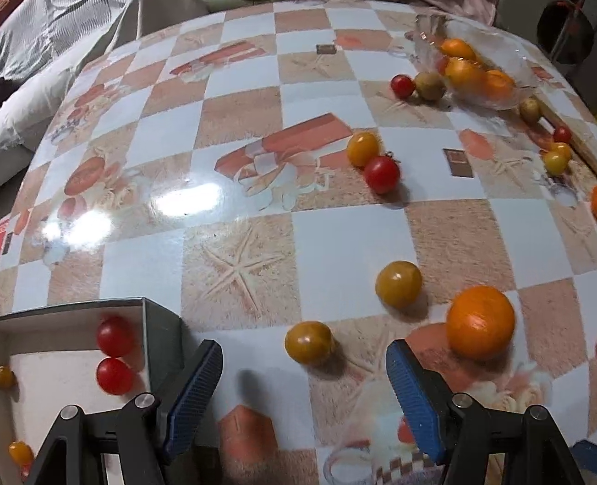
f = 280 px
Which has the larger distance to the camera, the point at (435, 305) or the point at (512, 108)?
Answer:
point at (512, 108)
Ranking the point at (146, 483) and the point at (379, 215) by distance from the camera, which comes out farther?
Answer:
point at (379, 215)
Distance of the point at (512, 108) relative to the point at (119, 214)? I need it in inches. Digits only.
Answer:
13.5
